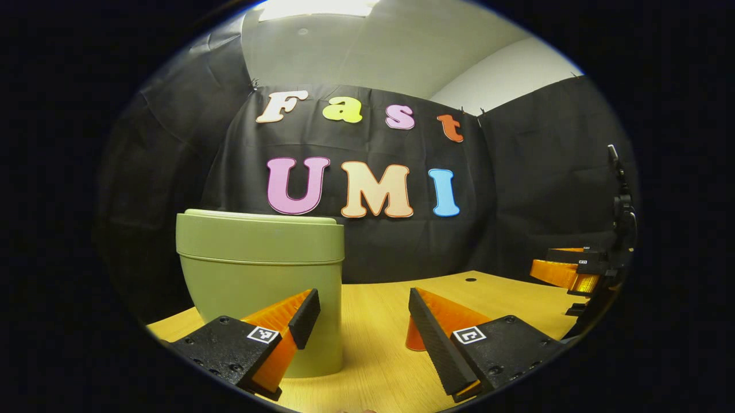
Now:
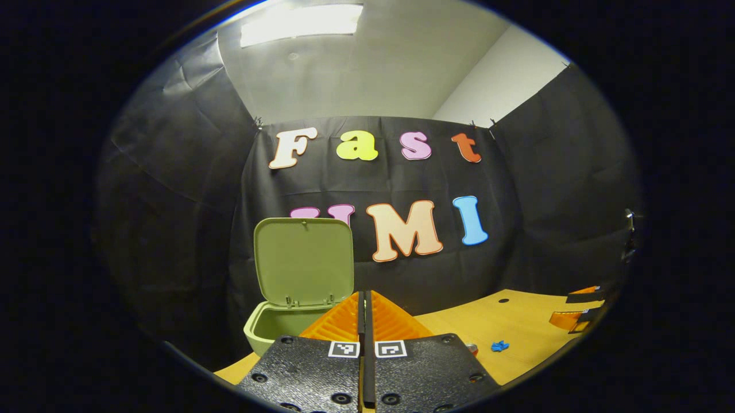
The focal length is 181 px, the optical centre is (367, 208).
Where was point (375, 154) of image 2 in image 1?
[359, 118]
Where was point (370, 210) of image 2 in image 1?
[345, 165]
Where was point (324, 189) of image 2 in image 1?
[304, 142]
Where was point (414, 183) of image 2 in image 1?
[392, 149]
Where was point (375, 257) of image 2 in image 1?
[344, 211]
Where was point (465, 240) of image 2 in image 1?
[436, 210]
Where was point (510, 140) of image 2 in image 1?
[495, 130]
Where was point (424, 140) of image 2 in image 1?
[409, 113]
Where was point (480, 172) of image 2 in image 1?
[461, 152]
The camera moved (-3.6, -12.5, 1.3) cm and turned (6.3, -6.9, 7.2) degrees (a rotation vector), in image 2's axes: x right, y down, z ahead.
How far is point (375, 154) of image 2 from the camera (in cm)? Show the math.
Same point in image 1: (359, 118)
Lens distortion: too large to triangulate
Estimated depth ≈ 91.3 cm
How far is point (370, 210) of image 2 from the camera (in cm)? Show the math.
Same point in image 1: (345, 165)
Lens distortion: too large to triangulate
Estimated depth ≈ 80.8 cm
